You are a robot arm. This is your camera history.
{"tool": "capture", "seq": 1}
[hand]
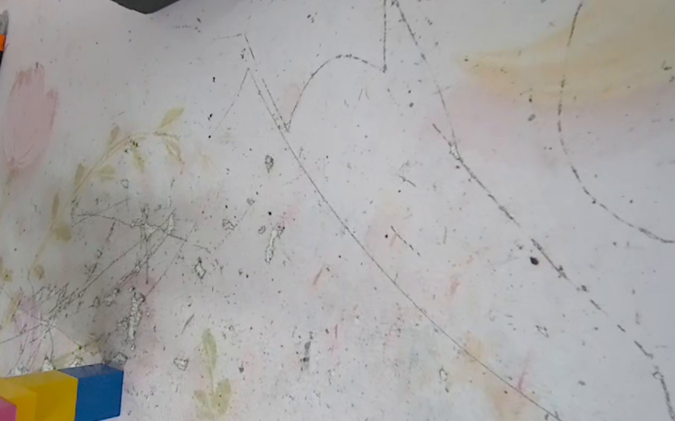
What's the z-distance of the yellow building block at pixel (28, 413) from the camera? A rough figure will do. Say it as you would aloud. thirty-two centimetres
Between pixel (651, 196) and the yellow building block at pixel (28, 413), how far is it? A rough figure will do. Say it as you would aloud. thirty-five centimetres
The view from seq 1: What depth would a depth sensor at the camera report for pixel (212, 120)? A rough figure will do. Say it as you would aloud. thirty-seven centimetres
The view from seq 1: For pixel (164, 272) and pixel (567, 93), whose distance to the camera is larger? pixel (164, 272)
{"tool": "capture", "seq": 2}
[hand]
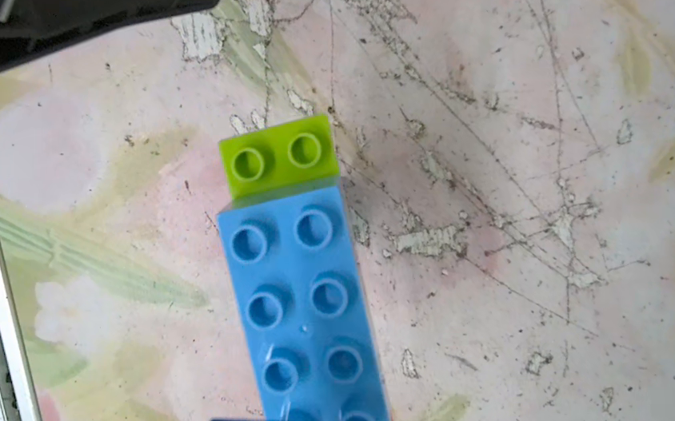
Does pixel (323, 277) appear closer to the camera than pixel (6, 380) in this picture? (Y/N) Y
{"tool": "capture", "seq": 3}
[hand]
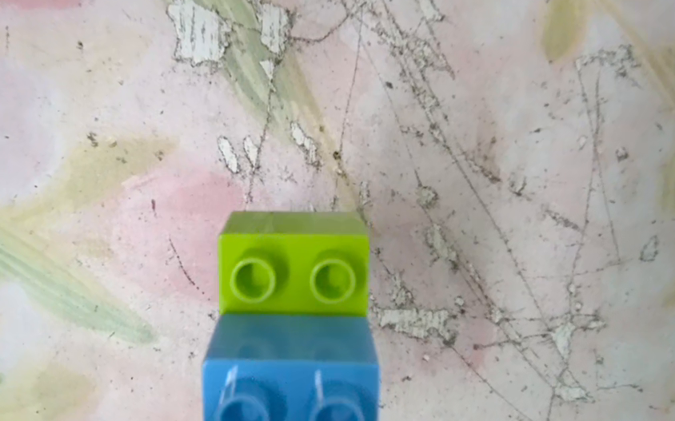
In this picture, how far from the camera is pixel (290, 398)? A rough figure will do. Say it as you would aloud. ten centimetres
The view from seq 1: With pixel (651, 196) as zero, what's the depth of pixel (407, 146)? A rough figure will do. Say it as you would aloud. six centimetres
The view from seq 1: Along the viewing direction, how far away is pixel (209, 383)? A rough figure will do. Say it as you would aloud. thirty-five centimetres
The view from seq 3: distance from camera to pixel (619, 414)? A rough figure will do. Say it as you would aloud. twenty-six centimetres
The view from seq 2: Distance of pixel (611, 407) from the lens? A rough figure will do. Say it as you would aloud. twenty-nine centimetres
